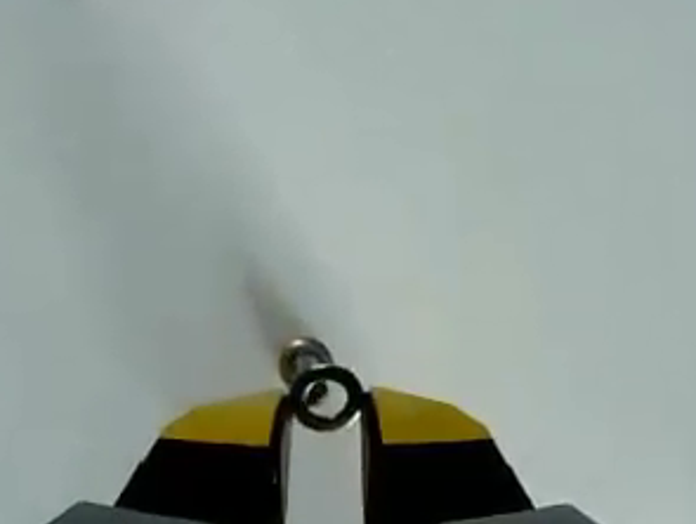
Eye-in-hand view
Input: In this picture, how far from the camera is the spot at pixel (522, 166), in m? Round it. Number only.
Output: 0.20
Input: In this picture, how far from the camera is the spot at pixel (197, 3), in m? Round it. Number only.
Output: 0.19
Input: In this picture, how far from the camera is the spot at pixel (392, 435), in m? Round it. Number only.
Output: 0.10
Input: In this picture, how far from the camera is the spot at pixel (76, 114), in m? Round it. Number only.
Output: 0.18
